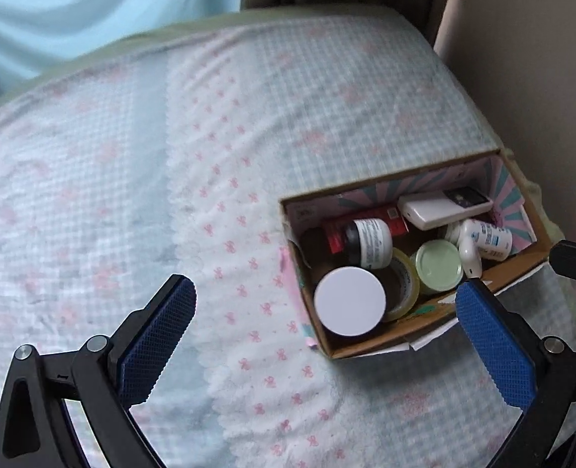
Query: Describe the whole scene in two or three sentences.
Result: An open box holding small containers, including some with round white and pale green tops, rests on a patchwork-style fabric with floral and checked patterns. Two black gripper fingers with blue pads reach in from the lower left and right edges of the photo.
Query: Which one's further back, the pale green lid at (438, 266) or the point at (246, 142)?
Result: the point at (246, 142)
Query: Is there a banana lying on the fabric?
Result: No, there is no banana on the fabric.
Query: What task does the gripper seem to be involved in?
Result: It seems to be reaching towards the box, perhaps to pick up or put down one of the small containers.
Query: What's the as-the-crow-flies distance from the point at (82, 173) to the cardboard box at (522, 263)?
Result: 66.9 cm
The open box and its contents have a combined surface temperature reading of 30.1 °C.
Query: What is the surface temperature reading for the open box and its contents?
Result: The surface temperature reading is 30.1 °C.
